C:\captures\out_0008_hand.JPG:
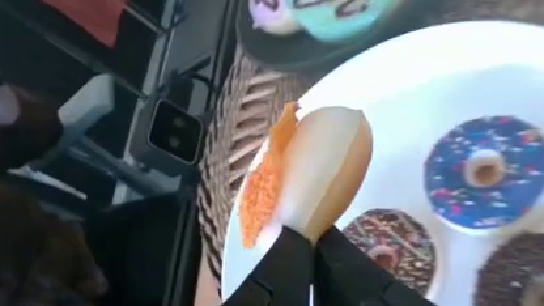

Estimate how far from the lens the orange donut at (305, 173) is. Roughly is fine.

about 109 mm

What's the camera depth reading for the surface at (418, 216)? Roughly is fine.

about 186 mm

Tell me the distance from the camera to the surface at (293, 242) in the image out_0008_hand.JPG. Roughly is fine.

about 89 mm

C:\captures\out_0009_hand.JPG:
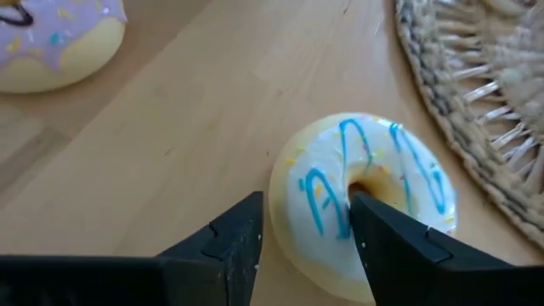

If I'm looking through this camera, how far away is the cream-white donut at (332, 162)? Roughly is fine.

about 113 mm

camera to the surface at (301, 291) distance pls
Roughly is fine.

about 124 mm

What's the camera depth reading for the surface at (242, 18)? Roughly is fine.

about 174 mm

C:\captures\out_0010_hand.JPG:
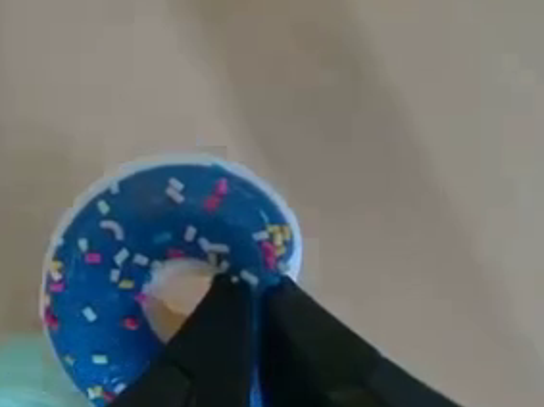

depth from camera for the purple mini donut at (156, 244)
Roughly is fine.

about 101 mm

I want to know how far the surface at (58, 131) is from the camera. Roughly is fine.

about 183 mm

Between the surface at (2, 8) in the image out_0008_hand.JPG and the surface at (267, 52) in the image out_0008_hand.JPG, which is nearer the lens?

the surface at (267, 52) in the image out_0008_hand.JPG

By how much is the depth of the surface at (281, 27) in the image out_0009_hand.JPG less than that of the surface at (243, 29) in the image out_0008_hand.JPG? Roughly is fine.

145 mm

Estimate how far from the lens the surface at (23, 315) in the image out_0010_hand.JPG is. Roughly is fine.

about 174 mm

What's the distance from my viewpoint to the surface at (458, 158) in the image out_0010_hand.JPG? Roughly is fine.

about 203 mm

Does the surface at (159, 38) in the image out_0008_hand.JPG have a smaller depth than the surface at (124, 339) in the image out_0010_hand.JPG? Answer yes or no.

no

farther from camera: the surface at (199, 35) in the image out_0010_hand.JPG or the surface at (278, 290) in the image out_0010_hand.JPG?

the surface at (199, 35) in the image out_0010_hand.JPG

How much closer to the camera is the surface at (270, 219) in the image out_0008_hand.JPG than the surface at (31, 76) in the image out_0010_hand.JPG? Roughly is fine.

78 mm

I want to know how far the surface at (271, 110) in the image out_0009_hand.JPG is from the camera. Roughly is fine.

about 155 mm

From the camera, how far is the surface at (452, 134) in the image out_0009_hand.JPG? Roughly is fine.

about 168 mm

